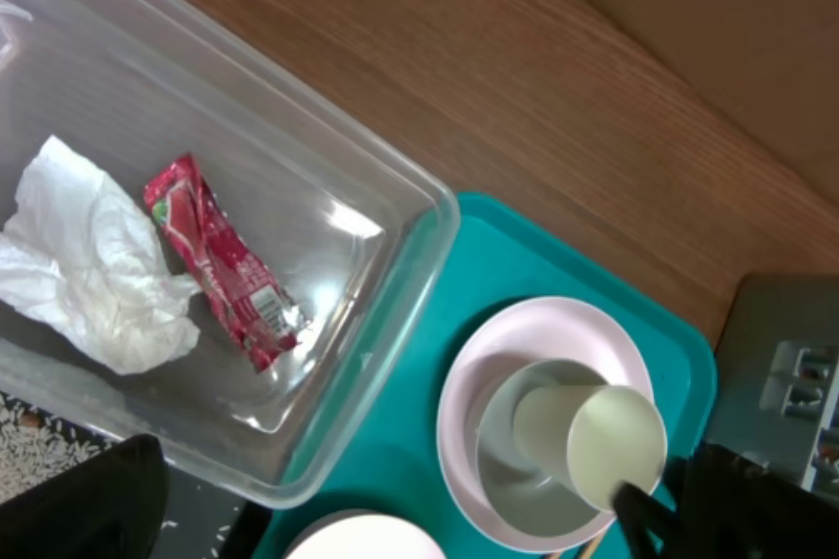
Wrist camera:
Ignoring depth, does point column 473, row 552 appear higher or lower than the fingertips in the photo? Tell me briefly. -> In the photo, point column 473, row 552 appears lower than the fingertips.
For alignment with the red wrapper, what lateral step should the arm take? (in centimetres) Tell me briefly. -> 12.8cm left.
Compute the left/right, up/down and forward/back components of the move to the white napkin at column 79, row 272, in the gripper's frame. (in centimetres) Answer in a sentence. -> You'd move 18.7cm left, 5.4cm down and 18.7cm forward.
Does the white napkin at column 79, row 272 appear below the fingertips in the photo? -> No.
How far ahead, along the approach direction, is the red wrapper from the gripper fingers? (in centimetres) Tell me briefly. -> Something like 22.8cm.
